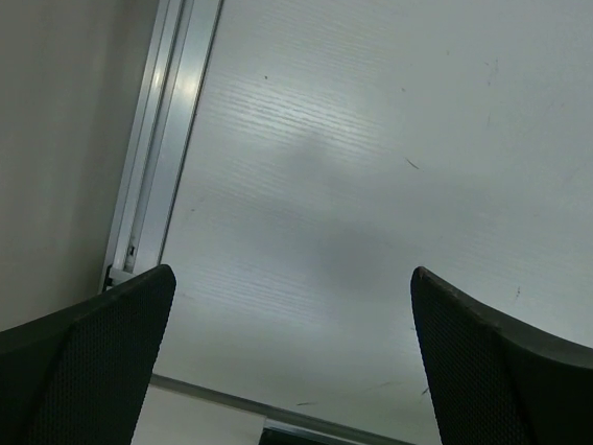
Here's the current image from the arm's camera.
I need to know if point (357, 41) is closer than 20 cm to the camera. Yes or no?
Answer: no
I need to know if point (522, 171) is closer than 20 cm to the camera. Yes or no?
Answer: no
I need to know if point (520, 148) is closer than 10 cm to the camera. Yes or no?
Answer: no
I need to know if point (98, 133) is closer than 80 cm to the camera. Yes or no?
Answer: yes
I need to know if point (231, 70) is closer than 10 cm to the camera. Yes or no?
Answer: no
